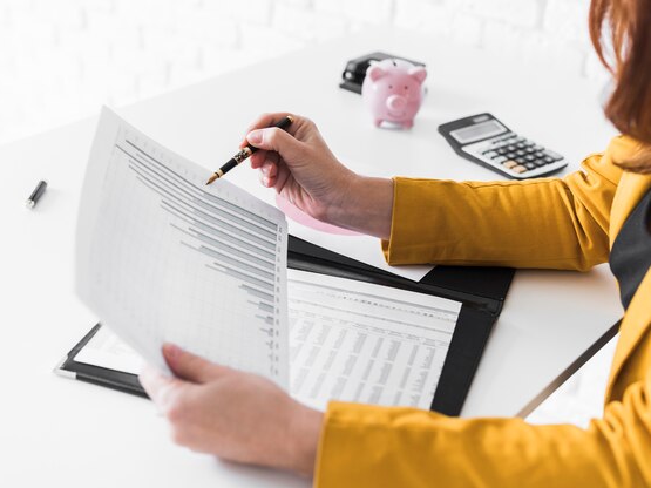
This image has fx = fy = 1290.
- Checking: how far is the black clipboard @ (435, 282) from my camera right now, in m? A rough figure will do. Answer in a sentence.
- The distance between the lens and the black clipboard @ (435, 282) is 1.00 meters.
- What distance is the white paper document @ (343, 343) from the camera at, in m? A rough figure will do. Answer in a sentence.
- The depth of the white paper document @ (343, 343) is 0.91 meters.
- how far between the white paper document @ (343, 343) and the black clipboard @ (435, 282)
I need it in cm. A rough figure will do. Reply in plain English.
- Straight-line distance, the white paper document @ (343, 343) to the black clipboard @ (435, 282): 12 centimeters.
